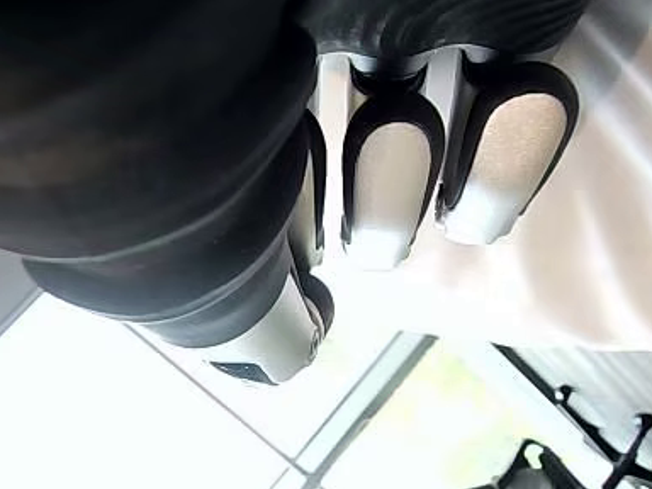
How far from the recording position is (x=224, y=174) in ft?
0.20

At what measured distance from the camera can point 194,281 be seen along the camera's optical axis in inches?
2.76

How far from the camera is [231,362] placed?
94mm

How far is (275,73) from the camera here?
61 millimetres

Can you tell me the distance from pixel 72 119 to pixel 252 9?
21 mm

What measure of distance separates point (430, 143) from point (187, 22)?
48 mm

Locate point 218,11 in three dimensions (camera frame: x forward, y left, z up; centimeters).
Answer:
(4.9, 1.1, 2.3)

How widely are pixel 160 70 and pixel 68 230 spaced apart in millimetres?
21

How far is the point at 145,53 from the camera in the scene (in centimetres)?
4.7

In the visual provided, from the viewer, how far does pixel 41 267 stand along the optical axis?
6.6 centimetres

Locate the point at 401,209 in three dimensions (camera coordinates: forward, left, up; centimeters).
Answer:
(9.5, -1.4, 0.6)

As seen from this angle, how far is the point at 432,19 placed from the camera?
0.262ft

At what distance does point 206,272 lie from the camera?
0.230ft

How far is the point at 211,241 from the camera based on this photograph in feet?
0.22

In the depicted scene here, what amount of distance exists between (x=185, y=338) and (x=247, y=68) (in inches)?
1.77

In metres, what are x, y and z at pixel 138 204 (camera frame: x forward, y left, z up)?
(0.057, 0.021, 0.005)
